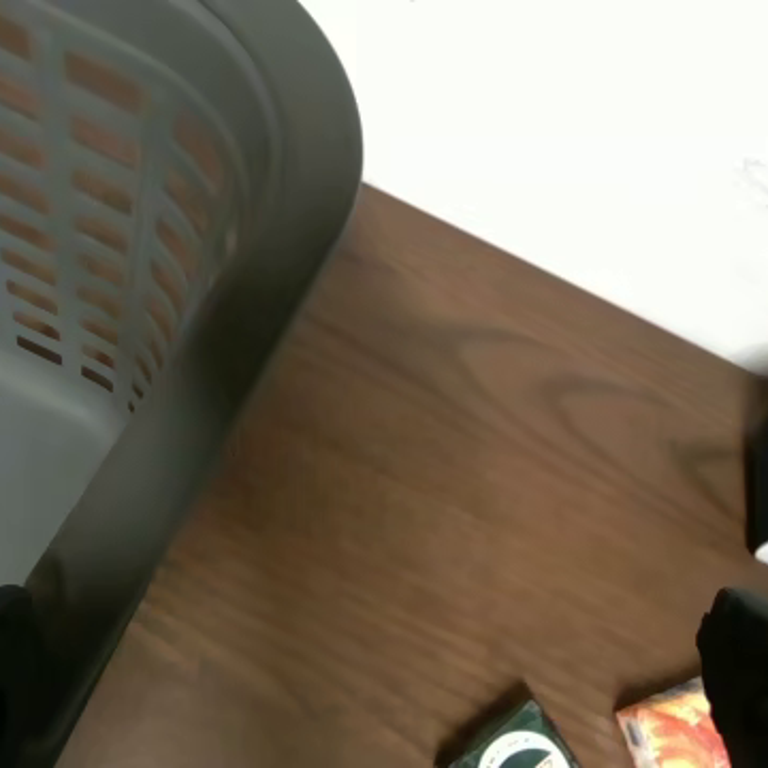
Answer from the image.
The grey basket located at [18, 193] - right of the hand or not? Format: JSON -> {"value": false}
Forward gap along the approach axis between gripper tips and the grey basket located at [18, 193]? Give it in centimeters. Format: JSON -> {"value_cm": 19.3}
